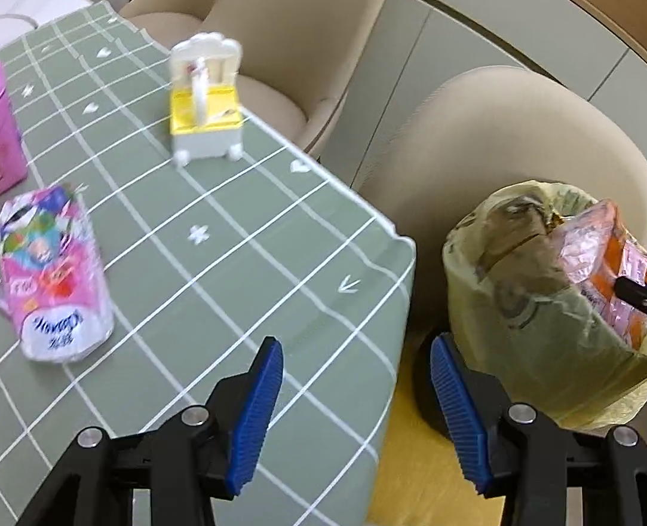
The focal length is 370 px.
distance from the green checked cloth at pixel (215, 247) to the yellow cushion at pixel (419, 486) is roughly 369 mm
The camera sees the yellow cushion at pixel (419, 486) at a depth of 381 mm.
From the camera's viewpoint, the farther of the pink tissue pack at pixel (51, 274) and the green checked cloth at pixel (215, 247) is the green checked cloth.
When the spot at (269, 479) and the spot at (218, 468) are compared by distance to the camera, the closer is the spot at (218, 468).
